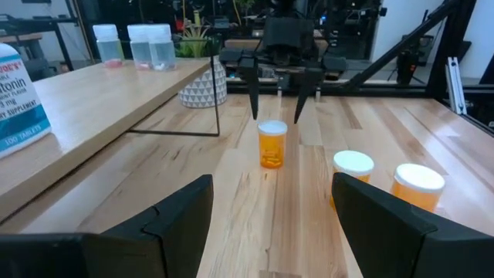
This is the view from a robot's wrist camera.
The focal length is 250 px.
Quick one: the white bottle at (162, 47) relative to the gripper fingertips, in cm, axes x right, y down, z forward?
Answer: (-13.5, -15.5, 24.9)
